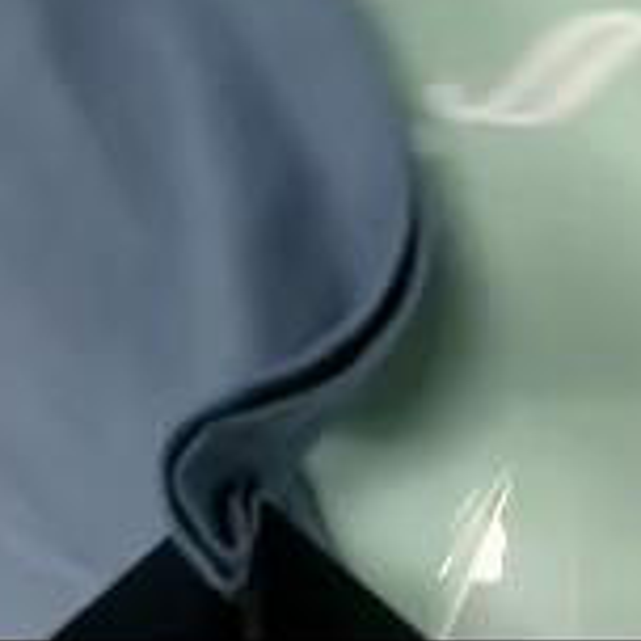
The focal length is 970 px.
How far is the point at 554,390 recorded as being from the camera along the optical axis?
0.161 m

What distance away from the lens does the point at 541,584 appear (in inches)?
7.15

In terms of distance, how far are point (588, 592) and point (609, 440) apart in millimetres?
34

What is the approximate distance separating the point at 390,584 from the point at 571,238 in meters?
0.090

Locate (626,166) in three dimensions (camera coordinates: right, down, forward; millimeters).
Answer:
(42, -21, 138)

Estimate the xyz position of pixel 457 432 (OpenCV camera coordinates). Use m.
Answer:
(0.024, 0.020, 0.175)

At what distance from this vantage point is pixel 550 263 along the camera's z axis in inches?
5.87

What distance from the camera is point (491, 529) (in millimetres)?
182

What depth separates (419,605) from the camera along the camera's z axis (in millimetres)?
201

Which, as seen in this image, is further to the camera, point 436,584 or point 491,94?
point 436,584

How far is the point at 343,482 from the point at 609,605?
0.053 m

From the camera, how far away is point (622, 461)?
161 millimetres

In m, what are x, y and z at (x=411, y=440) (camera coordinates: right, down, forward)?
(0.017, 0.022, 0.182)

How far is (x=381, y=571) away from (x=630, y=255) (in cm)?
9.0

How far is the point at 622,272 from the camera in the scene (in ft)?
0.477

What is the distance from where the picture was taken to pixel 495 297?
158 mm

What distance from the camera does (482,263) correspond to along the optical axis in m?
0.156

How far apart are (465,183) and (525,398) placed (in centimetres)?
3.8
